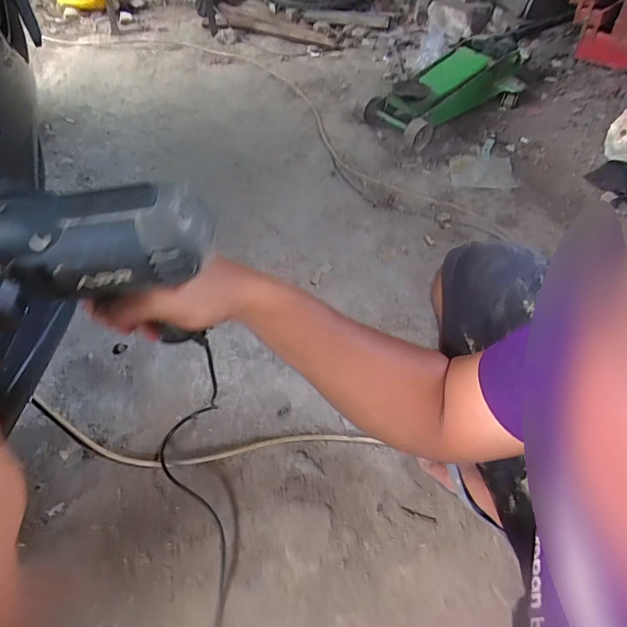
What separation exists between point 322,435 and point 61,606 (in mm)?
440

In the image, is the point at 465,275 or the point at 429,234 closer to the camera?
the point at 465,275

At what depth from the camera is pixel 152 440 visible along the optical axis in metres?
0.720

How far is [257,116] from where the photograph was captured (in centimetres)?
136.4

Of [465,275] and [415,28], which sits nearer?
[465,275]

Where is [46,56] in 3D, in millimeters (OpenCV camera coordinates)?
(-996, -960, 1568)

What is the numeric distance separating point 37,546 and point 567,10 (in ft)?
6.805

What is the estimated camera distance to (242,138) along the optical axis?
120.7 centimetres

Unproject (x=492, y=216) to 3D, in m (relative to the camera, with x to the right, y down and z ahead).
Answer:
(0.468, -0.253, 1.097)

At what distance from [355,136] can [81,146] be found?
2.599ft

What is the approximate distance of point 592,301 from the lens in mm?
1094

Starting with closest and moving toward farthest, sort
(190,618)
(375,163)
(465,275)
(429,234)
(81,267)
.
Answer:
(81,267), (465,275), (190,618), (429,234), (375,163)

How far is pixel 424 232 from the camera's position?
1.072 m

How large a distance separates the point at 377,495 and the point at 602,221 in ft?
3.091

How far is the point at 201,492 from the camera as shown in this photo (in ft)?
2.198

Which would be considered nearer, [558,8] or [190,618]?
[190,618]

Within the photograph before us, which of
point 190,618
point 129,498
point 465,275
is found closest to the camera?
point 465,275

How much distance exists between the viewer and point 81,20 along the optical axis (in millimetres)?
1687

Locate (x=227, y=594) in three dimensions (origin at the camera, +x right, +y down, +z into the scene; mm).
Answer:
(-121, 396, 593)

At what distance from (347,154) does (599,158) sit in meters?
0.735

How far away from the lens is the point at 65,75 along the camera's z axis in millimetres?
1440

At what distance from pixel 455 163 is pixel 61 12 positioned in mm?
1723

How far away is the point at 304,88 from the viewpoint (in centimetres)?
149.6
